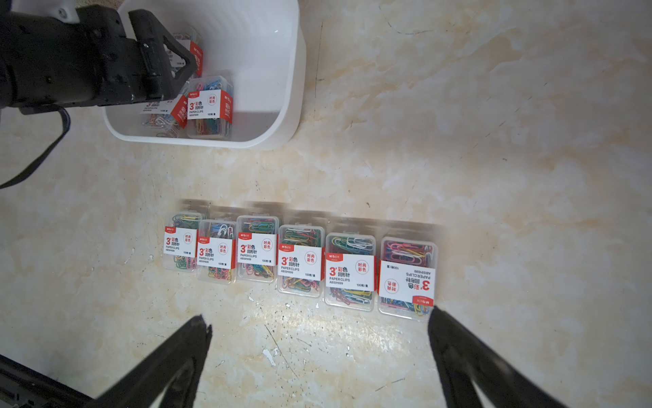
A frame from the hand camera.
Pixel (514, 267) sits twenty-two centimetres from the camera.
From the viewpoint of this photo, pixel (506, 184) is twenty-two centimetres away.
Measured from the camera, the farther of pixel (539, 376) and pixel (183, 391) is pixel (539, 376).
